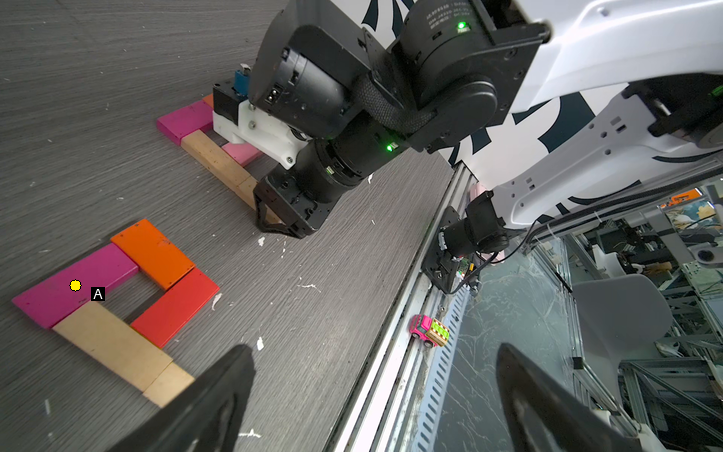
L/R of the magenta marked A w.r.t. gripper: Left
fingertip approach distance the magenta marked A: 8.7 centimeters
